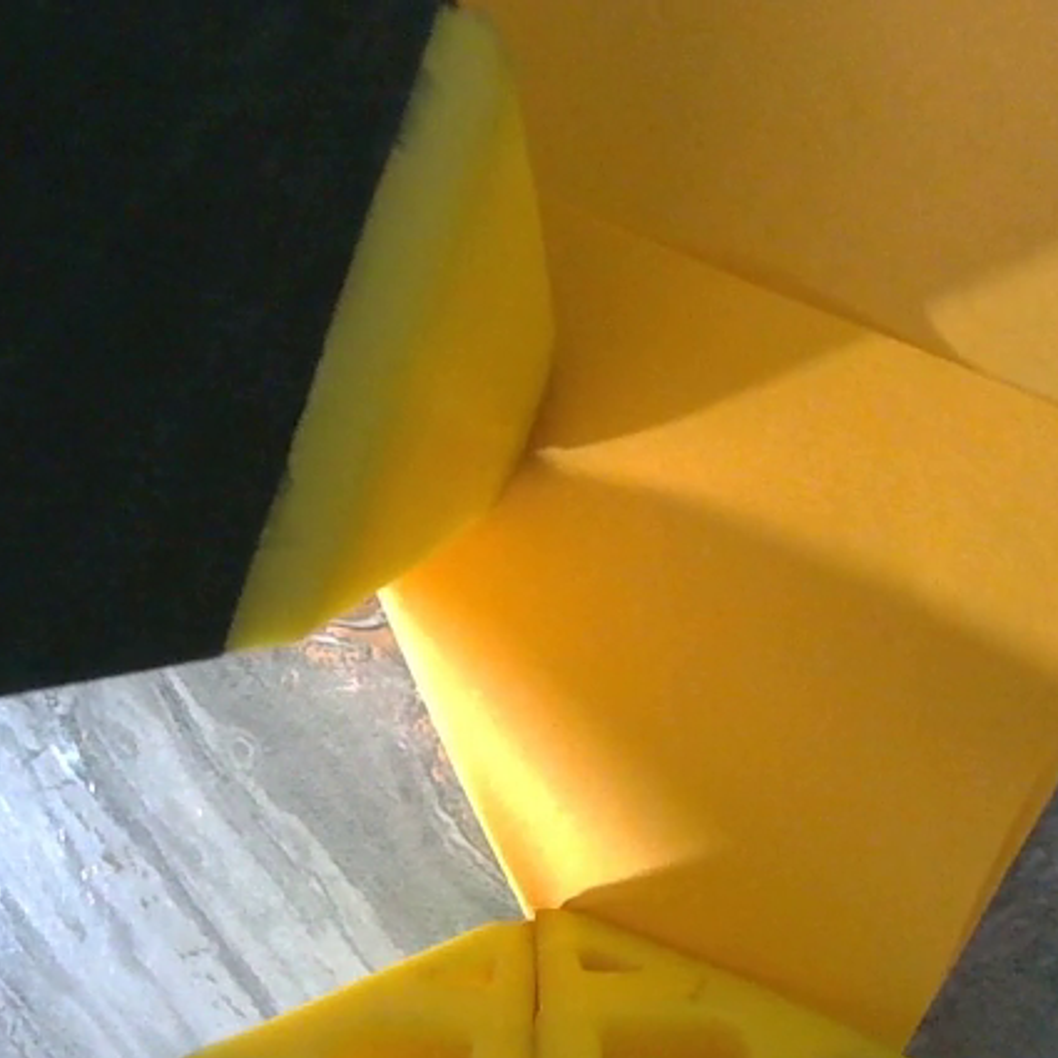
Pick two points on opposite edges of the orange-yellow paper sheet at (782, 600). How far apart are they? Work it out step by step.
Actual size ≈ 5.3 cm
Edge pixels: (647, 932), (890, 340)
Size in pixels = √((890 − 647)² + (932 − 340)²) = 640 px
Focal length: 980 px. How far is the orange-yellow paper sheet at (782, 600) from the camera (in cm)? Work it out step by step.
Distance = focal length × actual size / size in pixels = 980 × 5.3 / 640 = 8.1 cm
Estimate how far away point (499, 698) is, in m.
0.088
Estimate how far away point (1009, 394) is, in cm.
7.1
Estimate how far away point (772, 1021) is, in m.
0.070
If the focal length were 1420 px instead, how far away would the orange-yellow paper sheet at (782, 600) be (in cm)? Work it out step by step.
Distance = focal length × actual size / size in pixels = 1420 × 5.3 / 640 = 11.8 cm
